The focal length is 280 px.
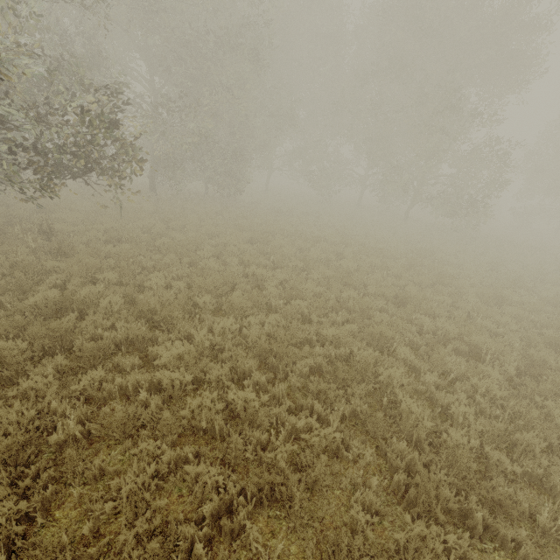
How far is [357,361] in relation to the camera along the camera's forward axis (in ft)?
18.7

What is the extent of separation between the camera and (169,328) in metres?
6.34

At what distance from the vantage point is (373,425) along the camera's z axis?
4352 mm

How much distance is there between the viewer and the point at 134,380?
15.0 feet

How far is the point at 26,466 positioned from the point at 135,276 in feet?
19.7

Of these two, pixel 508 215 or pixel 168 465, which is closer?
pixel 168 465

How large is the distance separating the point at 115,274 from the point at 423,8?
2164cm

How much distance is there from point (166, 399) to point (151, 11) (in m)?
18.7

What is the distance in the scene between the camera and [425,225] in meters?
21.0

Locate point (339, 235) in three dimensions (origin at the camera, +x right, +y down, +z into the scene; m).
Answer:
(3.15, -2.36, 14.95)

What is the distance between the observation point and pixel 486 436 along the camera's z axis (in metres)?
4.21

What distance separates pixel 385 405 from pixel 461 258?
40.7 ft

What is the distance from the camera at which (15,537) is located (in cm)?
272

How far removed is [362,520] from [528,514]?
2462 mm

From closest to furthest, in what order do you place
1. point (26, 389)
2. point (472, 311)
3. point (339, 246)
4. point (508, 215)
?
point (26, 389)
point (472, 311)
point (339, 246)
point (508, 215)

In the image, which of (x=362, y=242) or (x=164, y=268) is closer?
(x=164, y=268)

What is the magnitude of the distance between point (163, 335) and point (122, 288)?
243 cm

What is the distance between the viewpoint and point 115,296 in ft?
21.7

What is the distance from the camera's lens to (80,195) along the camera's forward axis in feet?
53.5

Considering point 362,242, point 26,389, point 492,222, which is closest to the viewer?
point 26,389

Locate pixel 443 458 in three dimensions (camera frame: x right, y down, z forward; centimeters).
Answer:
(224, 245, 385)

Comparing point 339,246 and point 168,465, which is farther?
point 339,246

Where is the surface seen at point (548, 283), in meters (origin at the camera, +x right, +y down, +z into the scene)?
(11.87, 0.17, 12.39)
